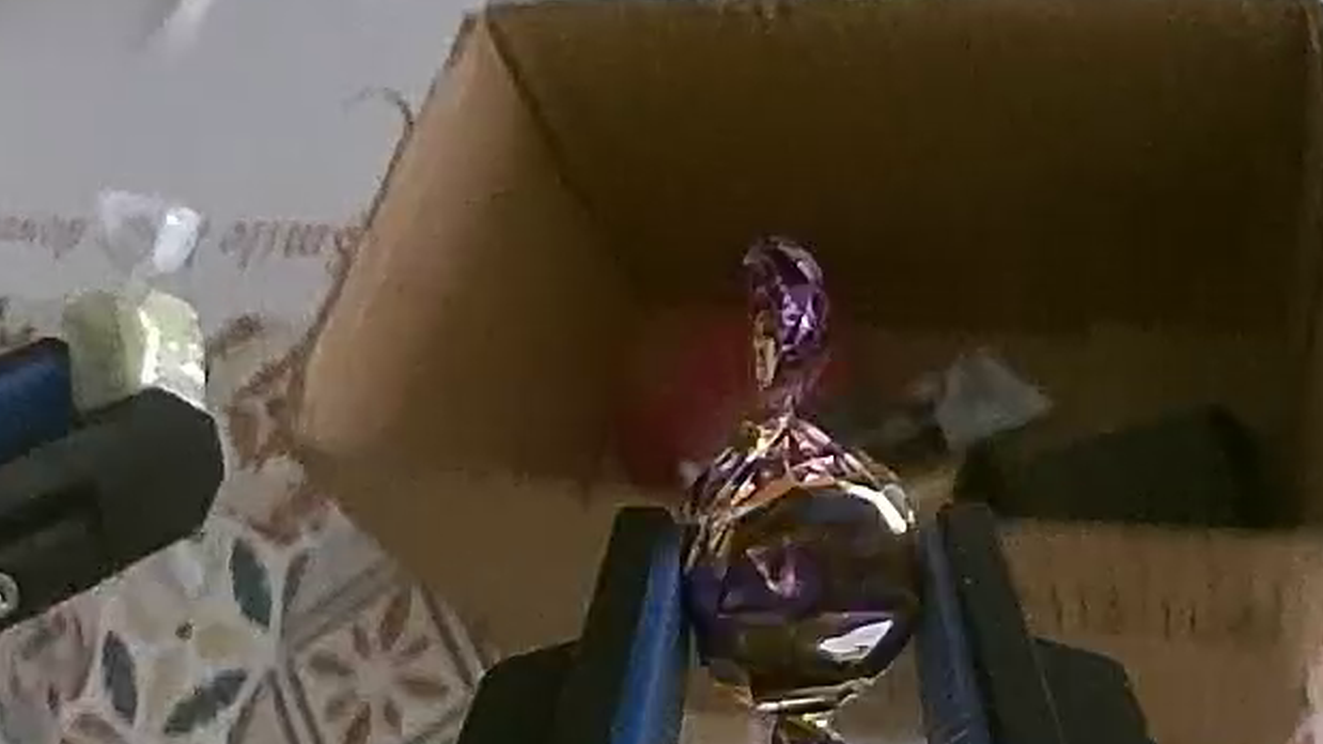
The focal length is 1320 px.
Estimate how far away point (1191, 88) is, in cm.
32.3
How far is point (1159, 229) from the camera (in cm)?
36.4
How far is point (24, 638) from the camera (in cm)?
43.7
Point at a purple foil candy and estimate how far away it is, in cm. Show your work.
Position in the image: (800, 569)
Endpoints: (684, 542), (919, 527)
Apparent size = √((919 − 684)² + (542 − 527)²) = 235 px
True size ≈ 2.1 cm
Distance from the camera = focal length × true size ÷ apparent size = 1320 × 2.1 ÷ 235 = 11.8 cm
